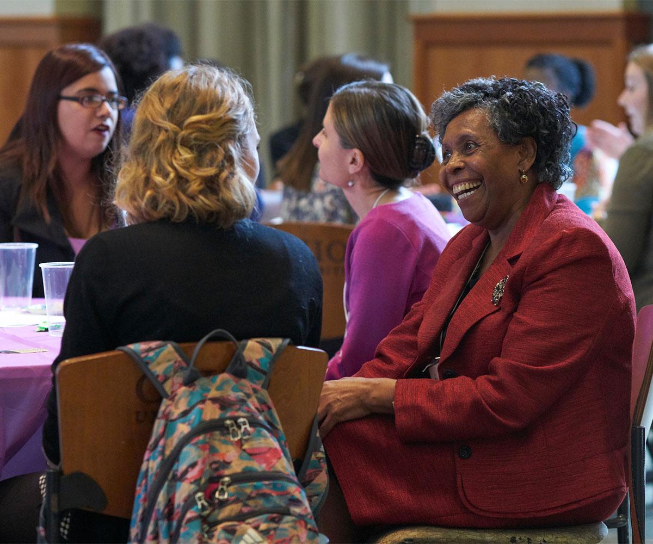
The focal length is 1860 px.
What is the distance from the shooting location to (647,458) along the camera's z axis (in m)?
8.02

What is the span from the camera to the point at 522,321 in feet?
11.4

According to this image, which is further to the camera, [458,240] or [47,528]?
[458,240]

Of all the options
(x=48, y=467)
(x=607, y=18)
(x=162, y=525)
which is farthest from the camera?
(x=607, y=18)

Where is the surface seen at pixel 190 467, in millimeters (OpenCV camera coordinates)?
(-205, 294, 2807)

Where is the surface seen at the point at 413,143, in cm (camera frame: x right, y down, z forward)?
(23, -34, 498)

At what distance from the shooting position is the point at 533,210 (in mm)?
3773

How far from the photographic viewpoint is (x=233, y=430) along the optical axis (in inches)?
113

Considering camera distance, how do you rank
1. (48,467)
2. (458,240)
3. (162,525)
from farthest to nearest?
1. (458,240)
2. (48,467)
3. (162,525)

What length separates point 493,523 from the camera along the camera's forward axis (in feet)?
11.5

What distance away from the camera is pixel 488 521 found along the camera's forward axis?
11.5 feet

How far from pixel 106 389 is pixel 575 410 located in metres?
0.98

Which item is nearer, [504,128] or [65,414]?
[65,414]

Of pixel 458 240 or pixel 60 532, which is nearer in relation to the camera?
pixel 60 532

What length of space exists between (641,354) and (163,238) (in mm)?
1309

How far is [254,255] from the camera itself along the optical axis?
10.7ft

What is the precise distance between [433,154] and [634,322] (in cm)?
155

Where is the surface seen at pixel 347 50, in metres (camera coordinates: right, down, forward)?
(0.15, -1.55, 13.05)

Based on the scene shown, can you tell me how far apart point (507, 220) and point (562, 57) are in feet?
21.5

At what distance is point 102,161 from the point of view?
6.21 meters

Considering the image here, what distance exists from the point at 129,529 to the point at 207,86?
793 millimetres

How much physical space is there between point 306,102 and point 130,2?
15.8 ft

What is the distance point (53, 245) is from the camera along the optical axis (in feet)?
18.5
